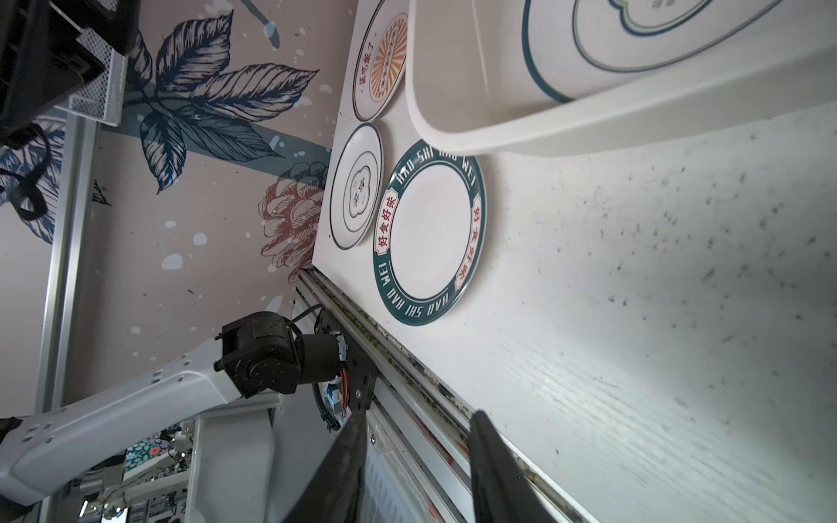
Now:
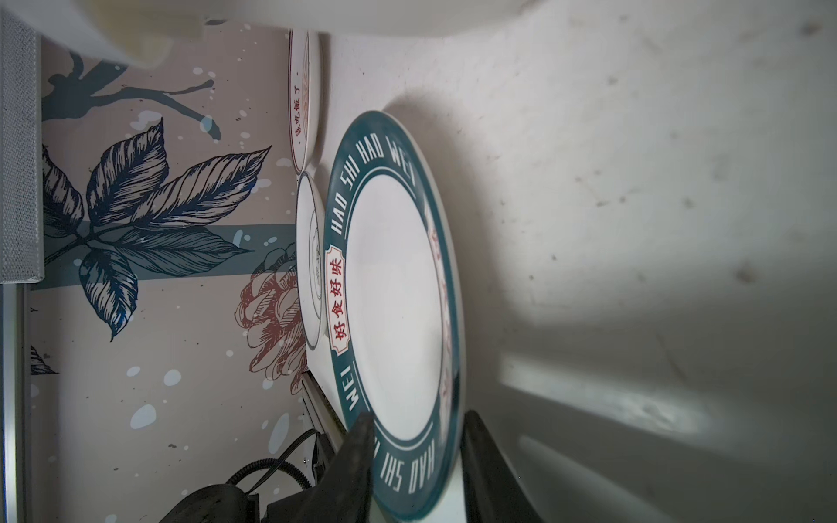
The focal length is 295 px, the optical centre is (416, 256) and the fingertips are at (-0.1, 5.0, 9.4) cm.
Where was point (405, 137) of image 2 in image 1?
[474, 159]
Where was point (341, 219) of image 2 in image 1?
[405, 175]
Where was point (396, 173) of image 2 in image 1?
[460, 172]
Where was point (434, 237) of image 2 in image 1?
[476, 211]
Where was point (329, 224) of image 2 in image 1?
[395, 175]
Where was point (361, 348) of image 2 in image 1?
[397, 256]
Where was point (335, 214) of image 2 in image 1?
[402, 171]
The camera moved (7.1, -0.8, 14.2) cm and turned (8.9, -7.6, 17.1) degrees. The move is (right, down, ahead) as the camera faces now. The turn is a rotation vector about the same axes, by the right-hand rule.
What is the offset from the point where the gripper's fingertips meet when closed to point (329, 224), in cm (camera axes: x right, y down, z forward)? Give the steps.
In image 1: (395, 175)
Lens distortion: small
Corrected for the turn = (395, 175) rotated by (-8.9, 7.6, -17.1) degrees = (418, 226)
Disparity in x = 418 - 329 = 89 px
Pixels from centre = 418 - 416 = 2 px
Depth = (focal length × move right - pixels from centre × move ahead) / disparity = (295 × 7.1 - 2 × 14.2) / 89 = (2094.5 - 28.4) / 89 = 2066.1 / 89 = 23.2 cm
Right of the camera = (x - centre x) × depth / focal length = (329 - 416) × 23.2 / 295 = -6.8 cm
Down from the camera = (y - centre y) × depth / focal length = (224 - 256) × 23.2 / 295 = -2.5 cm
Offset = (right, down, depth) - fingertips = (-6.8, -2.5, 23.2) - (-0.1, 5.0, 9.4) = (-6.7, -7.5, 13.8) cm
Between the fingers? no
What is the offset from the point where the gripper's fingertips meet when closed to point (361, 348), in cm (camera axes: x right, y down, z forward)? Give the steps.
In image 1: (397, 256)
Lens distortion: small
Corrected for the turn = (397, 256) rotated by (-8.9, 7.6, -17.1) degrees = (443, 301)
Disparity in x = 443 - 361 = 82 px
Pixels from centre = 443 - 416 = 27 px
Depth = (focal length × move right - pixels from centre × move ahead) / disparity = (295 × 7.1 - 27 × 14.2) / 82 = (2094.5 - 383.4) / 82 = 1711.1 / 82 = 20.9 cm
Right of the camera ≈ -3.9 cm
Down from the camera ≈ 6.1 cm
Offset = (right, down, depth) - fingertips = (-3.9, 6.1, 20.9) - (-0.1, 5.0, 9.4) = (-3.8, 1.1, 11.5) cm
Between the fingers? no
